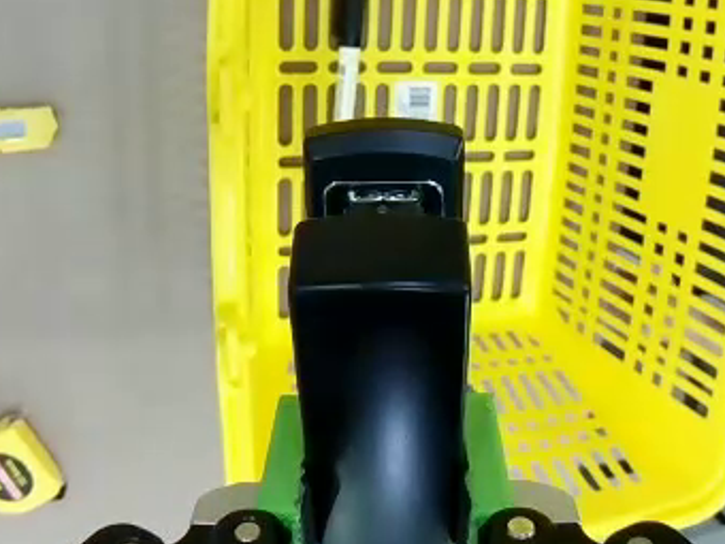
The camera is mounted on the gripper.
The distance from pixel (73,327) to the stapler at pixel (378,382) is 37 cm.
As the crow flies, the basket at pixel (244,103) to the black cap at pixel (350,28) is 18 cm.
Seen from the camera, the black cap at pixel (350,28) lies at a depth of 40 cm.
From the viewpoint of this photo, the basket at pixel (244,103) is 23 cm away.
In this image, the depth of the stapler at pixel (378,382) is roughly 11 cm.
